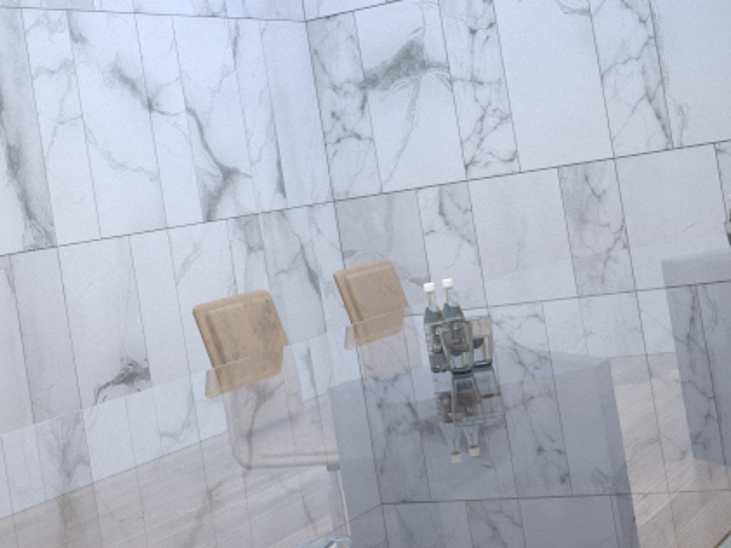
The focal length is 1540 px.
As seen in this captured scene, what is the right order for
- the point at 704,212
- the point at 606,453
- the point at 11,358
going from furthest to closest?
the point at 704,212 → the point at 11,358 → the point at 606,453

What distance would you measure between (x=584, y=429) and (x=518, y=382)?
69 cm

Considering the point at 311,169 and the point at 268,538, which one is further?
the point at 311,169

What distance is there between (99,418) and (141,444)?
59 centimetres

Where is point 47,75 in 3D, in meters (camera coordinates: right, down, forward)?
(-1.66, -1.04, 7.94)

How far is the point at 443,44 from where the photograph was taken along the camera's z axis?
10000 mm

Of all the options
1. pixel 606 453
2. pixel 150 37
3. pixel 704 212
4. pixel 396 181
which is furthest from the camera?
pixel 396 181

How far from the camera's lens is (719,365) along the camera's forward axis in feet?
10.3

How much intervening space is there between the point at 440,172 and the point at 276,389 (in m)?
6.37

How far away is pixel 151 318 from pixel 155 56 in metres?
1.54

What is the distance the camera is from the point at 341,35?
10.3 meters

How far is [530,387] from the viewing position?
10.6ft

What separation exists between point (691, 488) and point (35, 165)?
6.13 metres

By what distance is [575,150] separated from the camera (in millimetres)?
9685

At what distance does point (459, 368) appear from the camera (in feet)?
11.8

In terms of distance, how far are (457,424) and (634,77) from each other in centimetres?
687

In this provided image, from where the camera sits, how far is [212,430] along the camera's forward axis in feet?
10.8

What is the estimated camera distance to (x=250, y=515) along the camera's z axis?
2.34 metres

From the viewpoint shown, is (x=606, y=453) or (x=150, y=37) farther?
(x=150, y=37)

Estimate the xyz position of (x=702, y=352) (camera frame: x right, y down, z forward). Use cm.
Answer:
(72, 17, 337)

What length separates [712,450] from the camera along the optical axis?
7.62ft

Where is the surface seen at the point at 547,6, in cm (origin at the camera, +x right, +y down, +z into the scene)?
(115, -169, 965)
